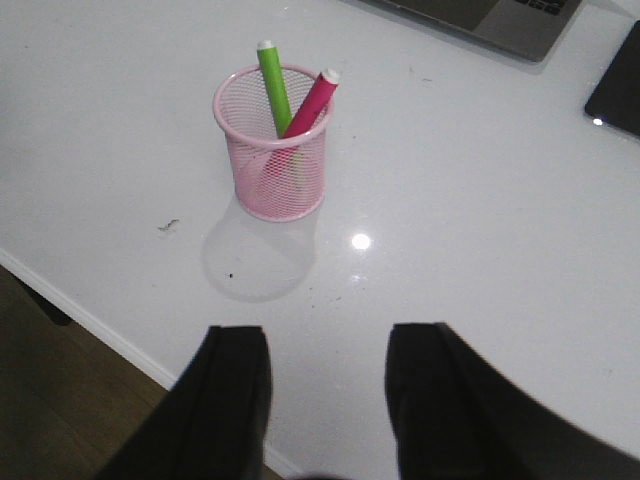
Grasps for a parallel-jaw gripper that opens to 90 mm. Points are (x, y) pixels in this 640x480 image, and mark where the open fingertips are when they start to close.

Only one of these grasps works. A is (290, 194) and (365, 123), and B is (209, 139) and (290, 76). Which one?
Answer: B

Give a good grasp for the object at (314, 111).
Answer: [[225, 147], [289, 75]]

